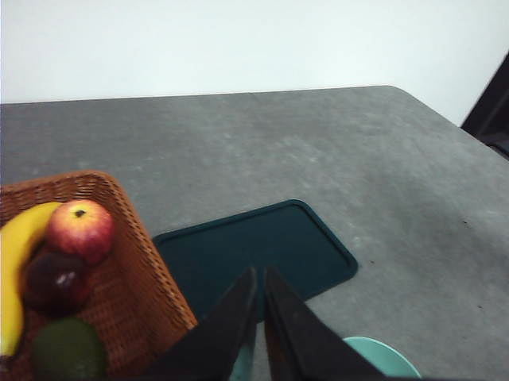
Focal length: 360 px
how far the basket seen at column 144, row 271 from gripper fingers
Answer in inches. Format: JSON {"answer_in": 11.8}
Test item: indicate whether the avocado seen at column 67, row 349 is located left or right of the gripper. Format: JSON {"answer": "left"}
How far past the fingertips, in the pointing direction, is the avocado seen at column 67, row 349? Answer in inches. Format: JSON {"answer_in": 5.3}
